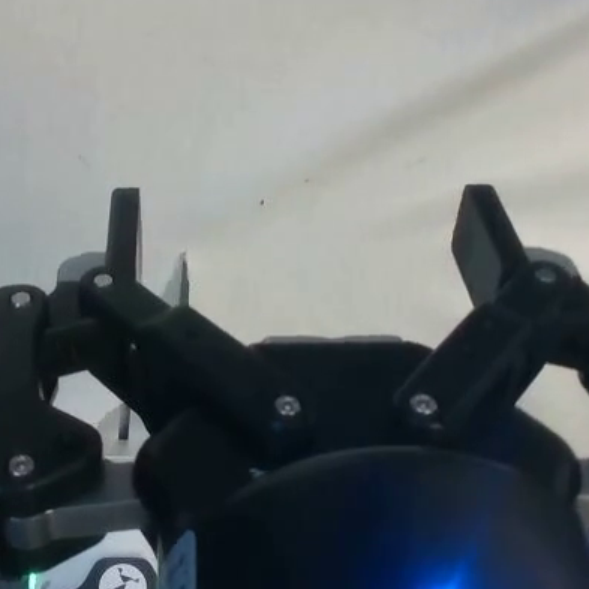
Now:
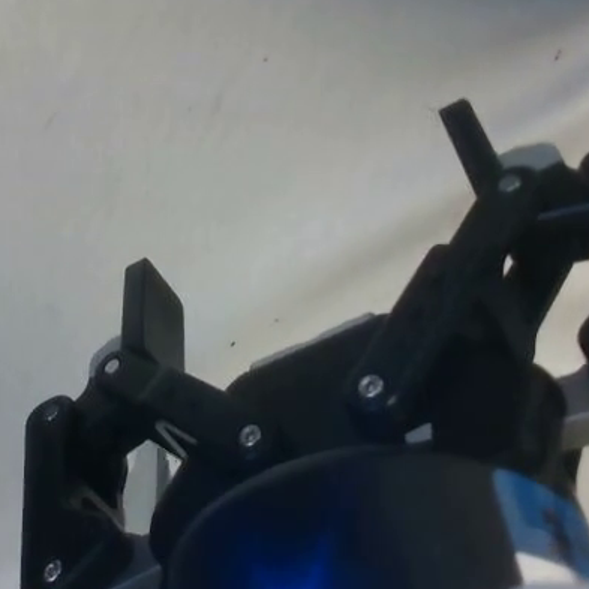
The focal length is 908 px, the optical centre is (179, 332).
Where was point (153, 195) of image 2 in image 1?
[194, 46]
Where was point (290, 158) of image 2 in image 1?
[338, 12]
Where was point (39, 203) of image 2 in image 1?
[75, 49]
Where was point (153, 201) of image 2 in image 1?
[193, 52]
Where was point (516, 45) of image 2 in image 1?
out of view
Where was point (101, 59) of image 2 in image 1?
out of view
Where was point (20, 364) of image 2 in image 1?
[48, 215]
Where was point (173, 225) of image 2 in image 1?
[211, 79]
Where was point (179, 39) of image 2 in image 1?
out of view
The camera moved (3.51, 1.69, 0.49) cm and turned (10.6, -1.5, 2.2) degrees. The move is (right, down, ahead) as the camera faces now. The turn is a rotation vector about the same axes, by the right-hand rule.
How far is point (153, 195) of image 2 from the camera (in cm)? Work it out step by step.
Same point in image 1: (194, 46)
Lens distortion: small
With the camera's turn undone = (194, 46) rotated by (-10.6, 1.5, -2.2) degrees = (209, 221)
Disparity in x = 209 - 153 = 56 px
Pixels from centre = 209 - 179 = 30 px
Depth = (focal length * move right - pixels from centre * move ahead) / disparity = (908 * 3.51 - 30 * 0.49) / 56 = (3187.08 - 14.7) / 56 = 3172.38 / 56 = 56.6 cm
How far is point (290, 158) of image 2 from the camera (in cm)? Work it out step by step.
Same point in image 1: (338, 12)
Lens distortion: small
With the camera's turn undone = (338, 12) rotated by (-10.6, 1.5, -2.2) degrees = (346, 184)
Disparity in x = 346 - 290 = 56 px
Pixels from centre = 346 - 179 = 167 px
Depth = (focal length * move right - pixels from centre * move ahead) / disparity = (908 * 3.51 - 167 * 0.49) / 56 = (3187.08 - 81.83) / 56 = 3105.25 / 56 = 55.5 cm
